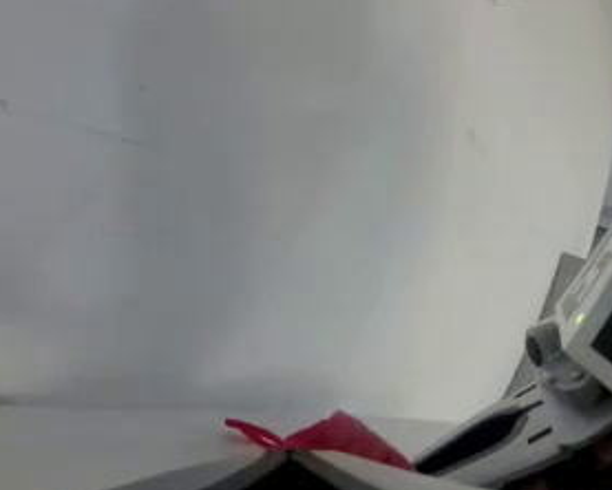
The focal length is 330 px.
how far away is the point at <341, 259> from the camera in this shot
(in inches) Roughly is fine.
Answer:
13in
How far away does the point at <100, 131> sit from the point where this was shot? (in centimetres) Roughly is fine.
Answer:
17cm
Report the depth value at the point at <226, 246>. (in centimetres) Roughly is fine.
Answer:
24cm
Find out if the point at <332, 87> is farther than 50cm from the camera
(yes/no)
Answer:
no
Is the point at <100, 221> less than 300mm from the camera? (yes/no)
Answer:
yes
